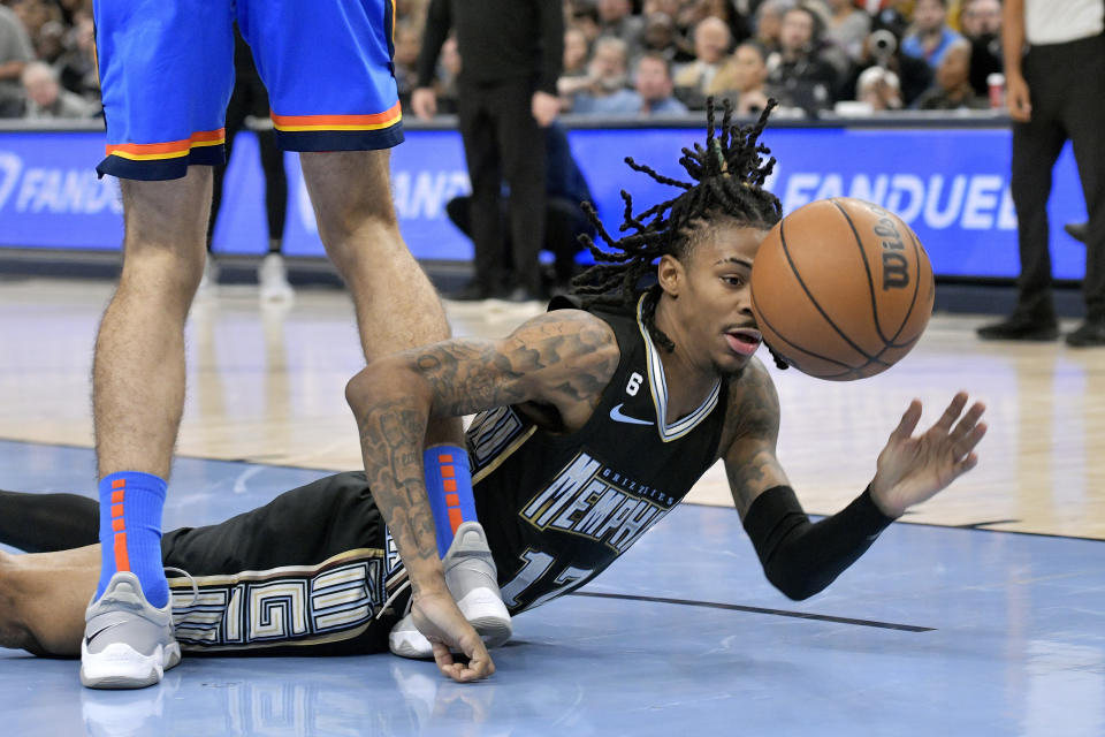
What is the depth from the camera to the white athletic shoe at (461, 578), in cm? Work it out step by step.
Edges: (477, 521), (393, 653)
Real span across the line of sight ~ 26.1 cm
Span in pixels = sqrt((477 - 393)**2 + (653 - 521)**2) = 156 px
Focal length ~ 1740 px
Distance = focal length * real span / span in pixels = 1740 * 26.1 / 156 = 291.1 cm
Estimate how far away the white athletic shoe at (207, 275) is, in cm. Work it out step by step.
Edges: (211, 254), (201, 296)
Real span across the line of sight ~ 30.2 cm
Span in pixels = sqrt((211 - 201)**2 + (296 - 254)**2) = 43 px
Distance = focal length * real span / span in pixels = 1740 * 30.2 / 43 = 1222.0 cm
